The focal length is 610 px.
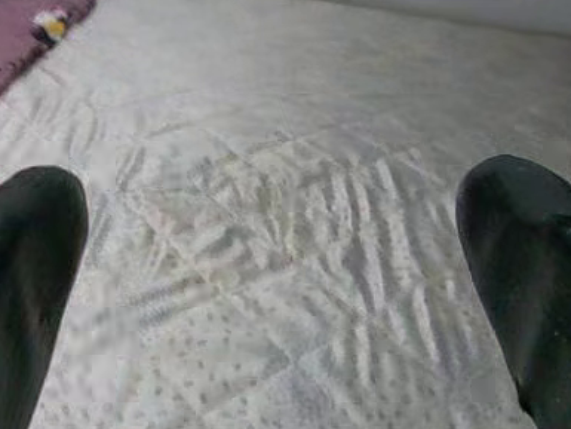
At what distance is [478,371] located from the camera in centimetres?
54.3

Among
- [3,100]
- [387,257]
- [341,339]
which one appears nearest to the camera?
[341,339]

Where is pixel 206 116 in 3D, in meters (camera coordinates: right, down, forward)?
(-0.111, -0.137, 0.832)

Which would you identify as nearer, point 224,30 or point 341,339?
point 341,339

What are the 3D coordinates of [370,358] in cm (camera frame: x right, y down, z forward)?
(7.1, 12.2, 53.3)

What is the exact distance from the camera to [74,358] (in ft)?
1.564

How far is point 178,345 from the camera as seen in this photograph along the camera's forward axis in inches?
19.92

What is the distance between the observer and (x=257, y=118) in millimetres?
853

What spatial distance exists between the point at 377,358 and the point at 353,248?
0.146 meters

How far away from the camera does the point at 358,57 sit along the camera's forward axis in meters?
1.117

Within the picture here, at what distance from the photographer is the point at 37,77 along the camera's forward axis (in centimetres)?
84.4

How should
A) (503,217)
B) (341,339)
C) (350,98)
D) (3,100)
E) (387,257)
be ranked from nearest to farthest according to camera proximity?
(503,217) < (341,339) < (387,257) < (3,100) < (350,98)

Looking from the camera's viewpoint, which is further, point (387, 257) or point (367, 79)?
point (367, 79)

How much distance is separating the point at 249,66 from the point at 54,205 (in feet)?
3.092

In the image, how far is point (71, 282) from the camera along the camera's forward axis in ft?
0.322

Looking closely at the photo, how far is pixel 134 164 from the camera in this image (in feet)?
2.322

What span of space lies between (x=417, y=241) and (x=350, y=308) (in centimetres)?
14.6

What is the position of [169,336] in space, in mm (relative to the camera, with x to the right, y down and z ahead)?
(-98, 103, 512)

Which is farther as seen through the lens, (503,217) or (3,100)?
(3,100)

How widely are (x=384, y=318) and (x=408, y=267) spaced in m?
0.086

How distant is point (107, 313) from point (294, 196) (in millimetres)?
274

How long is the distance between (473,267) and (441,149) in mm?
798

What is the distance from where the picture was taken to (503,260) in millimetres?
89
